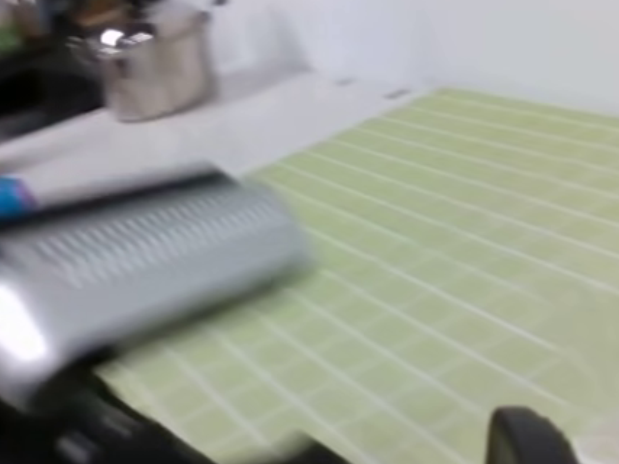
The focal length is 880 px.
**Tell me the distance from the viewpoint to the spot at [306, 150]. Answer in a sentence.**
The spot at [306, 150] appears at a camera distance of 44.9 in.

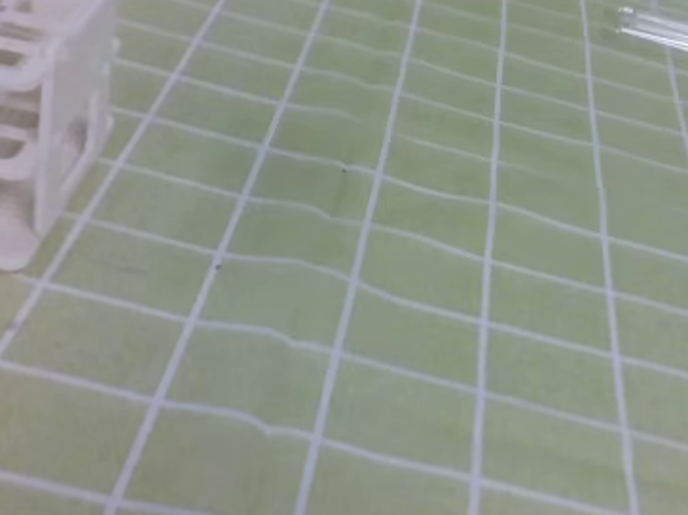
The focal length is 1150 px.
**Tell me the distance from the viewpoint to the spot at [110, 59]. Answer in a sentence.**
The spot at [110, 59] appears at a camera distance of 16.4 in.

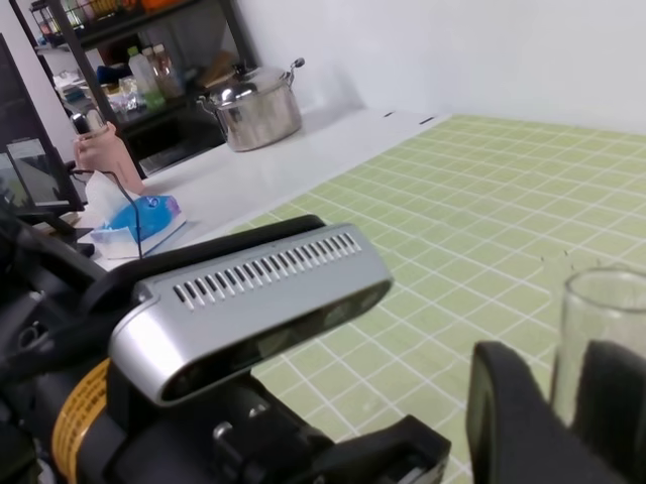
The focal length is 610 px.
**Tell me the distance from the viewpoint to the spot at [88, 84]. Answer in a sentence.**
The spot at [88, 84] appears at a camera distance of 74.2 in.

